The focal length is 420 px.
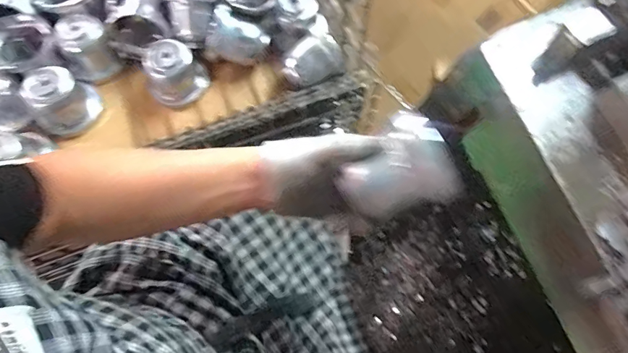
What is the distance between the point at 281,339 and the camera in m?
0.529

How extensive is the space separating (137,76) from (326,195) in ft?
1.506

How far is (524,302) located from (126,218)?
3.146ft

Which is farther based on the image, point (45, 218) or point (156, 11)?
point (156, 11)

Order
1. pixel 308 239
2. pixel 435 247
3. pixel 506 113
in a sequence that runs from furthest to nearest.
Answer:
1. pixel 435 247
2. pixel 308 239
3. pixel 506 113

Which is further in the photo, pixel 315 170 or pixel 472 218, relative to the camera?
pixel 472 218

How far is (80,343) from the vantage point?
10.79 inches

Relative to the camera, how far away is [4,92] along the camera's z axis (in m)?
0.619

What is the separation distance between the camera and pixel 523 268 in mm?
1042

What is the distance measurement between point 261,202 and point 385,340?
2.518 feet

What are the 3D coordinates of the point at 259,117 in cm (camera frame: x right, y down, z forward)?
(-8.2, -8.9, 63.5)

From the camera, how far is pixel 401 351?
1.023 meters

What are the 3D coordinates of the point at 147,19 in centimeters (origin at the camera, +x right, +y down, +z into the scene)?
(-24.9, -23.4, 63.0)

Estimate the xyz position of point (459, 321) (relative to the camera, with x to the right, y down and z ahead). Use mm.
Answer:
(355, 355, 1033)

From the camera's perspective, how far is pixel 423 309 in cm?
104.8

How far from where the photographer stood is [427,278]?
1.058 metres

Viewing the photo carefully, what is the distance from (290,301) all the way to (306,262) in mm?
61

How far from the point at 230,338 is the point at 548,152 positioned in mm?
395

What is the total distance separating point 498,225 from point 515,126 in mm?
684

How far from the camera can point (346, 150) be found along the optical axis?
365 millimetres

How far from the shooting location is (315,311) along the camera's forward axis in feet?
1.900

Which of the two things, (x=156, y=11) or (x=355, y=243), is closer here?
(x=156, y=11)

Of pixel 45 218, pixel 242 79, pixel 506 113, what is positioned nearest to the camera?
pixel 45 218
